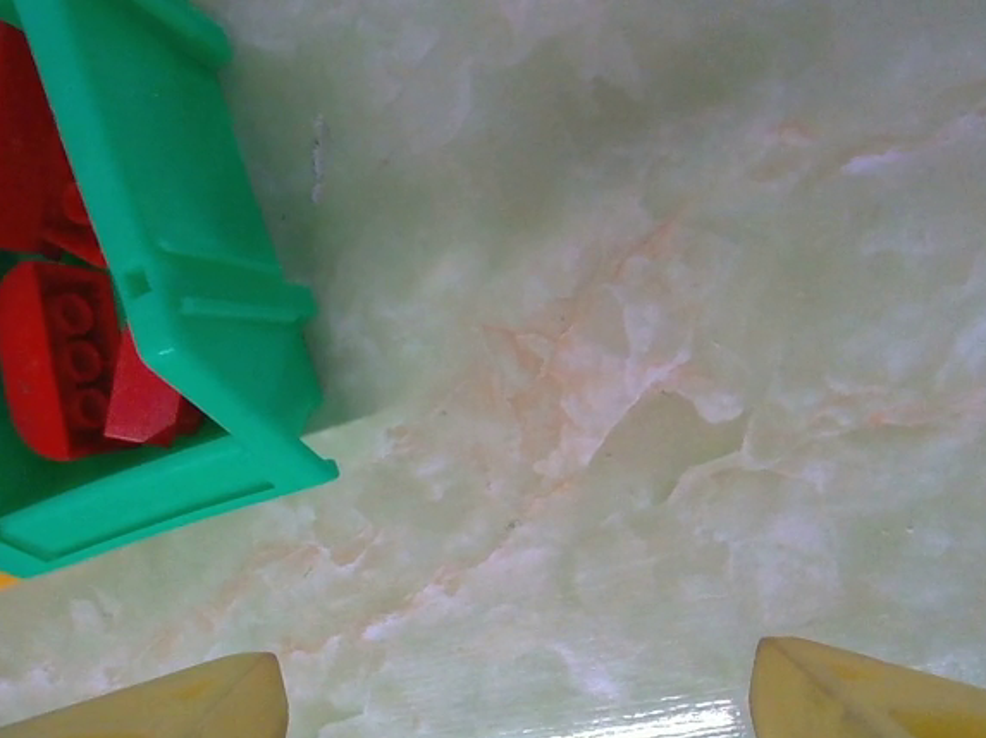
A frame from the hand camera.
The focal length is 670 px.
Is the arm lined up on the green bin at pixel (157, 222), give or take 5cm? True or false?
false

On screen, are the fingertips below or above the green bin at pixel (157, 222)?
below

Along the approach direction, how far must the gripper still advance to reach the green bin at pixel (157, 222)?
approximately 9.1cm

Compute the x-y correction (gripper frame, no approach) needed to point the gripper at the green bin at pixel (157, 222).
left: 8.3cm, up: 4.8cm

